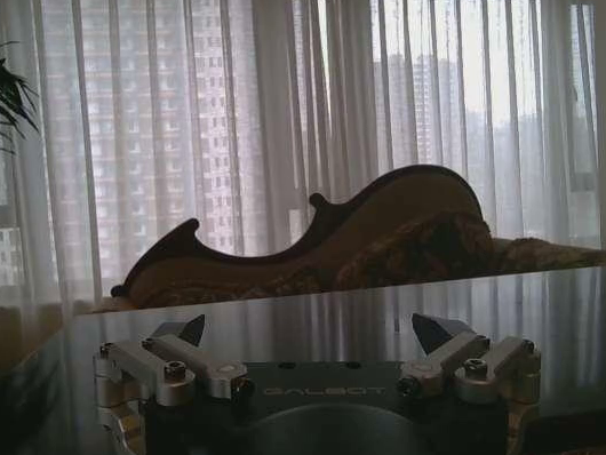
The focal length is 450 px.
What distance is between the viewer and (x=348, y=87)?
8.607ft

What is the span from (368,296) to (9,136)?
2.292 metres

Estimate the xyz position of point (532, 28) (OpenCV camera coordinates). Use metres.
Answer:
(1.452, -1.267, 2.862)

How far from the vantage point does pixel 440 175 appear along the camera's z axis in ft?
6.869

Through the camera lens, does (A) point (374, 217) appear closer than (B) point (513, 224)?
Yes

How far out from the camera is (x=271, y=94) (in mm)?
2506

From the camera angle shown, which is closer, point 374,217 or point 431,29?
point 374,217

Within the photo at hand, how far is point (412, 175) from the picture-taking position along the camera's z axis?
2054 mm

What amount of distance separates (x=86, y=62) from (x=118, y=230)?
896mm

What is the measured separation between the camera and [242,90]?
97.13 inches

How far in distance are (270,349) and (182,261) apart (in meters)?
1.471

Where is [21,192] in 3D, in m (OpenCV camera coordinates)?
(-1.470, -0.182, 2.274)

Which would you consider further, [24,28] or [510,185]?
[510,185]

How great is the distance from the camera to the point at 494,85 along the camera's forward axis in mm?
2818

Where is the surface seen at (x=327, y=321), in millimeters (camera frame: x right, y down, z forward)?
(30, 116, 560)

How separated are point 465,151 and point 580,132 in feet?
2.766

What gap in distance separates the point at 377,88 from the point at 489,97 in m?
0.734

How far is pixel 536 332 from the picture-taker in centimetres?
48.3

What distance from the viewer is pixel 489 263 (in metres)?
1.804

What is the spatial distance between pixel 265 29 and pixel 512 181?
177.5cm

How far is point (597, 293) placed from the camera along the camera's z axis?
0.643 m
